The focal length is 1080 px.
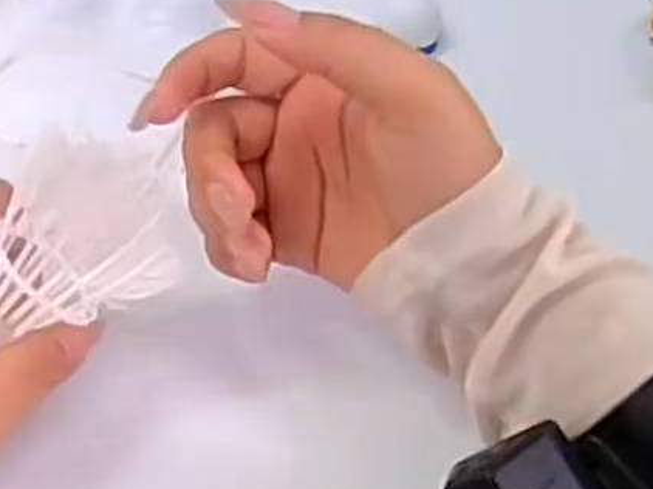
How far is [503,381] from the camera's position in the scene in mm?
317

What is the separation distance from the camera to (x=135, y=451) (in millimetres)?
353

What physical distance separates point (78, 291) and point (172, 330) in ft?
0.182

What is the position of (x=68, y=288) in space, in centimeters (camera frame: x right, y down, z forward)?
(-8.2, 1.4, 33.7)

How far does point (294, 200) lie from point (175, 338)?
70 millimetres

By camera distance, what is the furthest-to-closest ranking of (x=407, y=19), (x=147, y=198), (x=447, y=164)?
1. (x=407, y=19)
2. (x=147, y=198)
3. (x=447, y=164)

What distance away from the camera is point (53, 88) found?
0.455 metres

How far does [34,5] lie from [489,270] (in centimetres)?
27.4

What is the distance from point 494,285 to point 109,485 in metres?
0.139

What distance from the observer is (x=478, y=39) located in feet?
1.614

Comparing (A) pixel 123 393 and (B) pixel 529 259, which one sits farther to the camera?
(A) pixel 123 393

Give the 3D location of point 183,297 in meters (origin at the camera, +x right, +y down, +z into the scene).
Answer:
(-0.052, 0.019, 0.390)

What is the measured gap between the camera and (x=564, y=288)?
309 millimetres

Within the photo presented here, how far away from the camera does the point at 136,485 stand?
34.6cm

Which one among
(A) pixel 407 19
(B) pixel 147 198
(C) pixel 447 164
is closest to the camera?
(C) pixel 447 164

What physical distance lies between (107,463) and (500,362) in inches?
5.16

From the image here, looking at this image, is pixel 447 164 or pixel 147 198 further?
pixel 147 198

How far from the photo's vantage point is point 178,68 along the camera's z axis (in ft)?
1.059

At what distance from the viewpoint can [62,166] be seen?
1.096 feet

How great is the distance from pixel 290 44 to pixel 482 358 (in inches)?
4.18

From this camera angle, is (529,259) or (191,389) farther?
(191,389)

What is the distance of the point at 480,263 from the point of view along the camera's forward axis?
309 mm

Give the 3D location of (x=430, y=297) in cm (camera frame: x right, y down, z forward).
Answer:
(3.0, 1.6, 31.8)
